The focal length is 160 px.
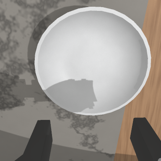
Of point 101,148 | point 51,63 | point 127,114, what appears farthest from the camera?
point 101,148

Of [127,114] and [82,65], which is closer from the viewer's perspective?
[82,65]

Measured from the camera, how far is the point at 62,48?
0.169 m

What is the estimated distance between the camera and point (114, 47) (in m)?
0.169

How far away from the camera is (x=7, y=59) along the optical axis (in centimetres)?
18.2

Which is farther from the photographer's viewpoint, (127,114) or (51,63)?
(127,114)

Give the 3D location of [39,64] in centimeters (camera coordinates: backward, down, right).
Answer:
(-15.9, -1.6, -4.0)

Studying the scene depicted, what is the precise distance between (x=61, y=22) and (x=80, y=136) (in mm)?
165

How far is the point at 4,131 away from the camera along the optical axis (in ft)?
0.764

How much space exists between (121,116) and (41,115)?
0.359 feet

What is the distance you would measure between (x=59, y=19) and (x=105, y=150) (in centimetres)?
20.5

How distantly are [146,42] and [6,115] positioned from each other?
0.196 metres

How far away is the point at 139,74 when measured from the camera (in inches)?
6.53

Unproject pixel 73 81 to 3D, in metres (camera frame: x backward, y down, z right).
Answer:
(-0.188, 0.001, -0.008)

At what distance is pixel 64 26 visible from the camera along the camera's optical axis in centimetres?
15.0

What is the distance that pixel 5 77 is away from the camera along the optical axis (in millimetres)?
193

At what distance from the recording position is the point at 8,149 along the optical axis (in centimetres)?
25.0

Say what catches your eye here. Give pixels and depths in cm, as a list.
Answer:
- bowl [92, 61]: 17.6 cm
